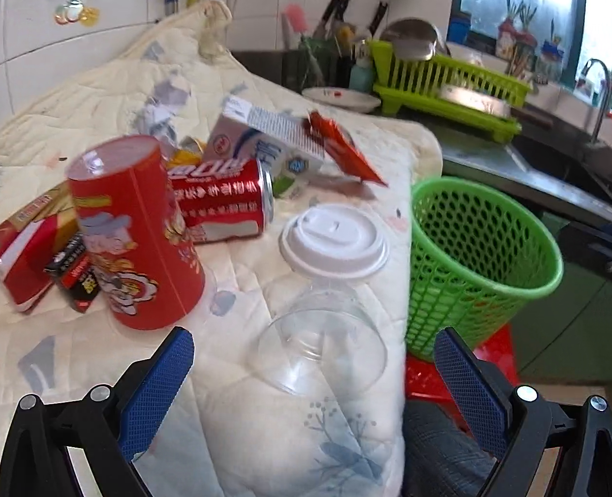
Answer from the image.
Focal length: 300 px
1. Which one is more in the foreground, point (531,87) or point (169,322)?
Point (169,322) is in front.
2. camera to point (294,257) distance pls
9.4 inches from the camera.
3. Give the depth of point (428,182) relative to the camera.
Its depth is about 17.5 inches.
